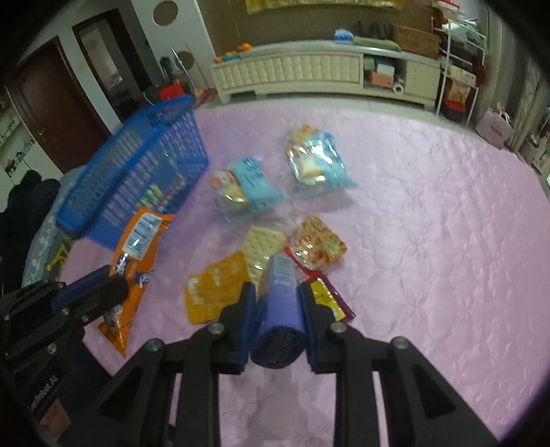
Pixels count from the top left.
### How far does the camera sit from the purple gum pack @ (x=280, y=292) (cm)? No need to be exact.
It's 9 cm away.

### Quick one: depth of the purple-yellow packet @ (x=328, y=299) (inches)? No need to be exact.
Close to 8 in.

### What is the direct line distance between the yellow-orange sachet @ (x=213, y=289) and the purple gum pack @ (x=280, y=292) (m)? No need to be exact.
My estimate is 0.15 m.

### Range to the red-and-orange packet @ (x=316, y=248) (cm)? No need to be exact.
The red-and-orange packet @ (x=316, y=248) sits about 23 cm away.

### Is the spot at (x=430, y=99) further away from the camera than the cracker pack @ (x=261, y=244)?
yes

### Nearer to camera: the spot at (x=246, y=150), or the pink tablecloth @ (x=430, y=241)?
Closer: the pink tablecloth @ (x=430, y=241)

